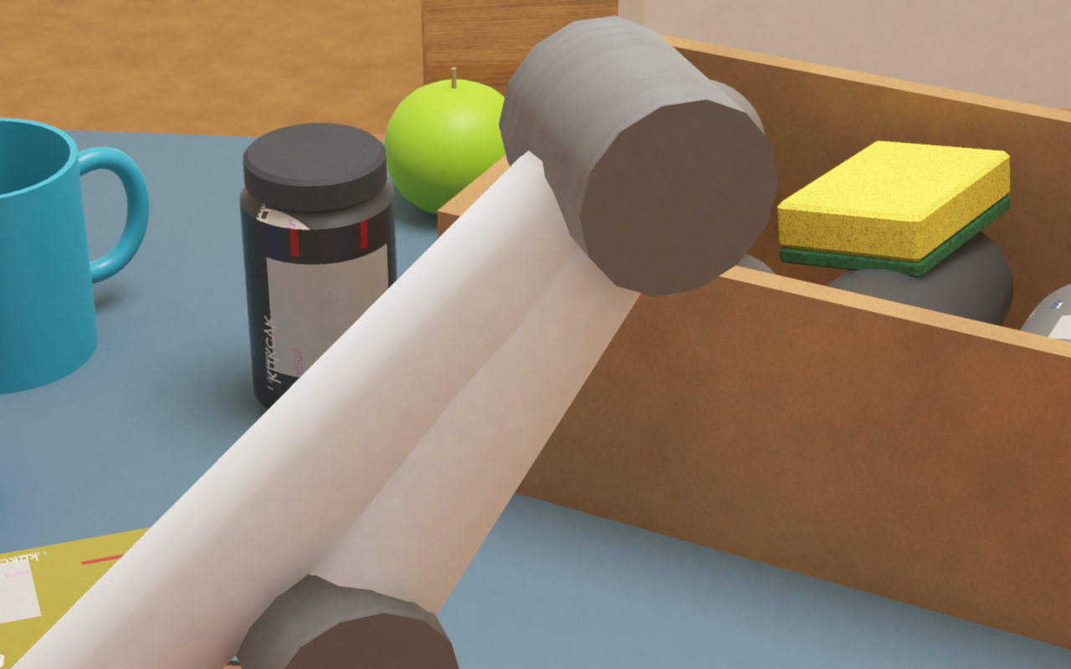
**Question:** How far is the mug @ (53, 251) from where the picture was taken, in centimetres? Return JSON.
**Answer:** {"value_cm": 99.6}

**Question:** How far is the jar @ (312, 244) from where the picture was taken, in centimetres? Return JSON.
**Answer:** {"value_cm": 93.9}

**Question:** How far is the sponge @ (894, 207) from where the picture was taken, in centimetres? Return JSON.
**Answer:** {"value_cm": 90.1}

**Question:** How far is point (855, 403) from where the picture was taken, in centimetres? Return JSON.
**Answer:** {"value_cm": 84.8}

**Question:** How far is point (18, 622) from where the picture was taken, in centimetres? Return JSON.
**Answer:** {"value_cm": 75.3}

**Question:** How far is point (595, 486) from where the picture was taken, in centimetres? Return JSON.
**Answer:** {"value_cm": 92.3}

**Question:** What's the distance from my viewpoint to point (853, 185), in centimetres? Return JSON.
**Answer:** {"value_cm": 93.3}

